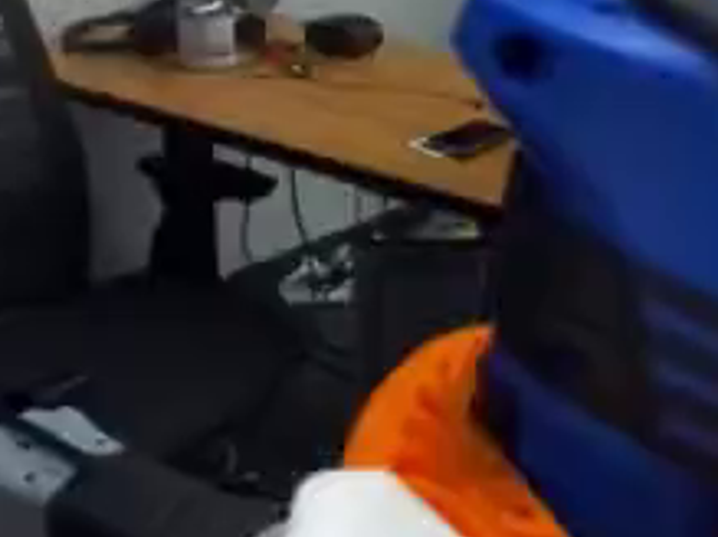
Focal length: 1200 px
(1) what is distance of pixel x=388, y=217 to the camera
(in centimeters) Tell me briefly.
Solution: Pixel x=388, y=217 has a depth from the camera of 275 centimeters.
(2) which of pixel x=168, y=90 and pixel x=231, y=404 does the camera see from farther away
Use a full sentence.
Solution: Of the two, pixel x=168, y=90 and pixel x=231, y=404, the farther is pixel x=168, y=90.
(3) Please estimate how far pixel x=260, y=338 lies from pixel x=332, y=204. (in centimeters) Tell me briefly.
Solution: The Euclidean distance from pixel x=260, y=338 to pixel x=332, y=204 measures 109 centimeters.
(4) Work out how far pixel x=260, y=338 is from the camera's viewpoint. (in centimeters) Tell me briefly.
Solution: The picture puts pixel x=260, y=338 at a depth of 174 centimeters.
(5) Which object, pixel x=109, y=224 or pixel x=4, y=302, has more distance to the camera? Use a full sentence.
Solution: Of the pair pixel x=109, y=224 and pixel x=4, y=302, the one farther out is pixel x=109, y=224.
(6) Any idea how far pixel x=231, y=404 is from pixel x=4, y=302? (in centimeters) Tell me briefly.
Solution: Straight-line distance, pixel x=231, y=404 to pixel x=4, y=302: 44 centimeters.
